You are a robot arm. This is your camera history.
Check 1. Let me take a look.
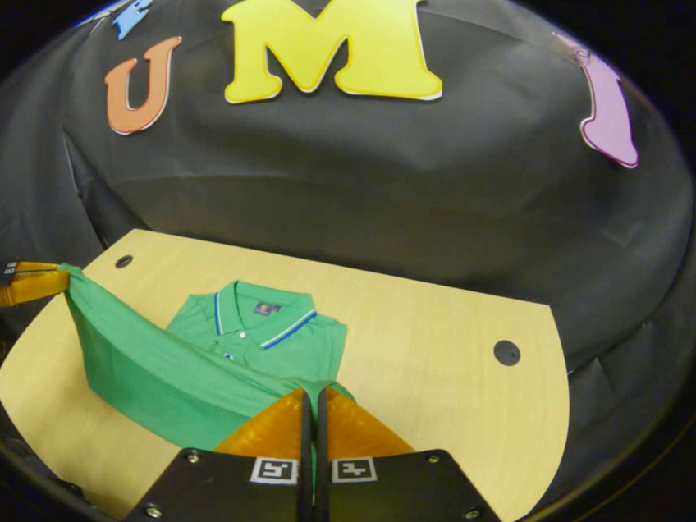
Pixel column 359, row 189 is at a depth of 41.1 cm.
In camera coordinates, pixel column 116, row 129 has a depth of 39.7 cm.
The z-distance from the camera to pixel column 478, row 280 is 45.9 cm.
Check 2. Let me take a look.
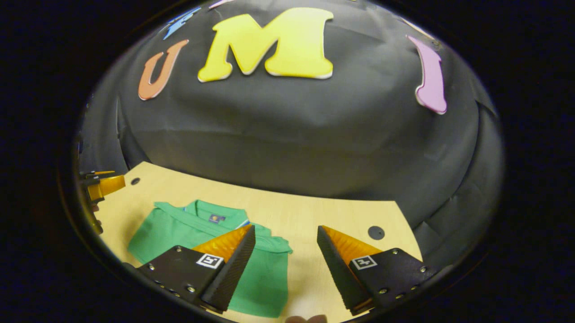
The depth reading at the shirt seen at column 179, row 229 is 23.7 cm.
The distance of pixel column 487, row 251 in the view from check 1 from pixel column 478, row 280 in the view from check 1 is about 7.3 cm.
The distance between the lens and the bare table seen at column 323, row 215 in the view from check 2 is 34.8 cm.
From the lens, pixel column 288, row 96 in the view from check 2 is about 28.5 cm away.
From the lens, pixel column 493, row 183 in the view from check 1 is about 33.8 cm away.
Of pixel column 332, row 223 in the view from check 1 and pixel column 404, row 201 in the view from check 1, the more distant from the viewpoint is pixel column 332, row 223 in the view from check 1.
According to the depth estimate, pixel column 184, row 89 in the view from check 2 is 28.5 cm from the camera.
